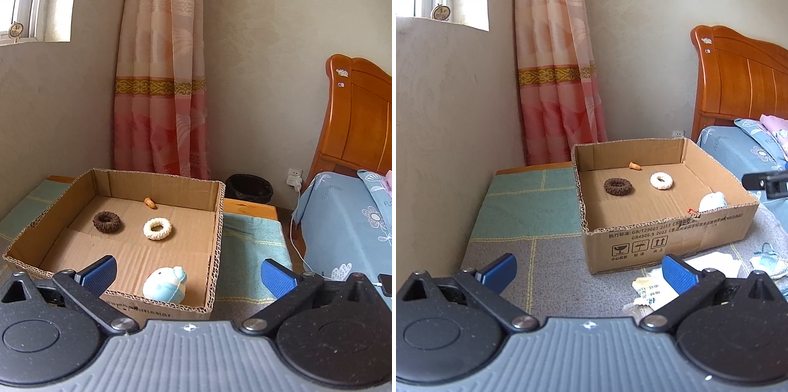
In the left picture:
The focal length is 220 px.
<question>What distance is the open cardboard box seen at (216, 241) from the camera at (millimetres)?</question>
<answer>257 millimetres.</answer>
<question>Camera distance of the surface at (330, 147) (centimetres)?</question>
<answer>90.9 centimetres.</answer>
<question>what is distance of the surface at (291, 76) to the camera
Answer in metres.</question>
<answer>0.947 metres.</answer>
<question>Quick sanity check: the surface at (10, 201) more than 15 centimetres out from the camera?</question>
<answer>Yes.</answer>
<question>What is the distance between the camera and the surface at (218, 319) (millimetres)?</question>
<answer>245 millimetres.</answer>
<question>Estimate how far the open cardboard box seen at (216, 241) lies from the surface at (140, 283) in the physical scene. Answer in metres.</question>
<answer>0.108 metres.</answer>
